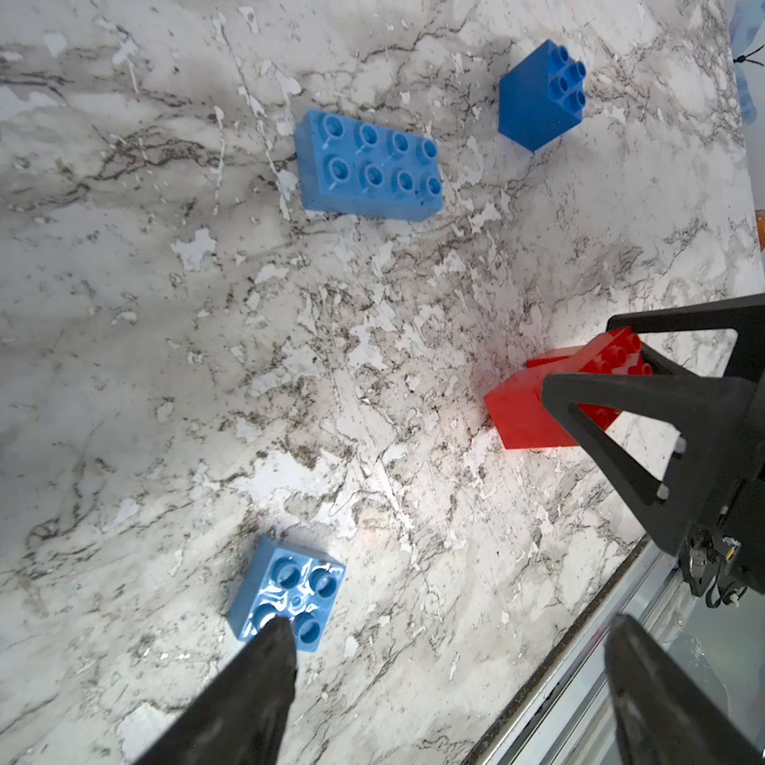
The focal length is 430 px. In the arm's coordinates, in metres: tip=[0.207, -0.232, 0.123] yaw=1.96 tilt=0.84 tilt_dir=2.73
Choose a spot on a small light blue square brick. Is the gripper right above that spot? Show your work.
Small light blue square brick: pixel (291, 584)
Where the gripper would land: (291, 541)
Gap right in the image ≈ -0.001 m
Gap up in the image ≈ -0.014 m
Image right, in the arm's axes = (cos(yaw), sin(yaw)) = (cos(1.96), sin(1.96)) = (-0.379, 0.925)
Image up, in the arm's axes = (-sin(yaw), cos(yaw)) = (-0.925, -0.379)
Move = gap right * image right + gap up * image up = -0.001 * (-0.379, 0.925) + (-0.014) * (-0.925, -0.379) = (0.013, 0.004) m
New position = tip + move = (0.207, -0.232) + (0.013, 0.004) = (0.220, -0.228) m
Length of the move = sqrt(0.013^2 + 0.004^2) = 0.014 m
Lined up (within 0.02 m)? 0.014 < 0.02, so yes
